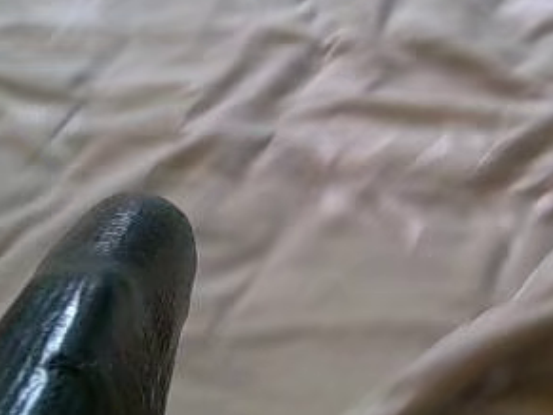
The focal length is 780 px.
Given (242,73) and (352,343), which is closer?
(352,343)

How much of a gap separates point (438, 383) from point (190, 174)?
0.21 meters

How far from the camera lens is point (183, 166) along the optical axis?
1.408ft

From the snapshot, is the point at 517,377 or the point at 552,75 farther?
the point at 552,75

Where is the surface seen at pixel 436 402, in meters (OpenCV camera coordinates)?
(0.055, 0.067, 0.263)

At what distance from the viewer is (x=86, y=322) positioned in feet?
0.23

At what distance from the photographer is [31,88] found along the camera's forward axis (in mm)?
482

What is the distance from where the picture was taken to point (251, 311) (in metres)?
0.36

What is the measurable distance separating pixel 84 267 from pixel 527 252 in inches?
12.59

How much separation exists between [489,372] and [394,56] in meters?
0.26

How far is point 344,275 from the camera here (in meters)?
0.37

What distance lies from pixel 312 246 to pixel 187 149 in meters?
0.10

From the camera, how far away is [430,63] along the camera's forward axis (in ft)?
1.51

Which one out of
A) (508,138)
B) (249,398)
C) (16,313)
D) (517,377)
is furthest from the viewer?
(508,138)

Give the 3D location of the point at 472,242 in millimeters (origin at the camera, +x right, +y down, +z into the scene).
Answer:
(96, 17, 373)

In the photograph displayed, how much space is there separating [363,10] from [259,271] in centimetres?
21.0

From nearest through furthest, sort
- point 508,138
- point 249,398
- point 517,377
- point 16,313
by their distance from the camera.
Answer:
point 16,313
point 517,377
point 249,398
point 508,138

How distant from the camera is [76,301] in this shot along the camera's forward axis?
0.236ft

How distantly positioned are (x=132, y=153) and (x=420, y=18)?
0.657ft

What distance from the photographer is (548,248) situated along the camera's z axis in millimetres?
364

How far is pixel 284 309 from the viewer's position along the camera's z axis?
1.188 feet

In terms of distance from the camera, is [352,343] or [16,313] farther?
[352,343]

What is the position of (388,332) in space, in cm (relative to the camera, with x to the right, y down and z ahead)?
(5.1, 5.6, 34.7)
